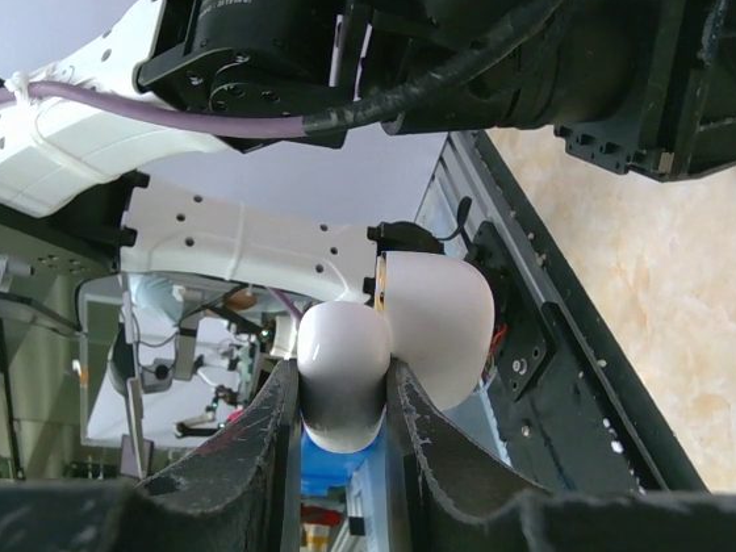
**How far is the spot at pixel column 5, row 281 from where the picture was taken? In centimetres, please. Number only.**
78.6

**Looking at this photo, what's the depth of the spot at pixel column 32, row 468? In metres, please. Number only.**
4.603

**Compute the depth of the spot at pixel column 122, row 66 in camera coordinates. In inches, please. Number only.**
9.7

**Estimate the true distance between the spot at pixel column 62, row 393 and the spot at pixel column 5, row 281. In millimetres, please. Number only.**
3970

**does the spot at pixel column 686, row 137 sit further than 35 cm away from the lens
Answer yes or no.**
no

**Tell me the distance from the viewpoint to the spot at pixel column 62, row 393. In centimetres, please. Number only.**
421.7

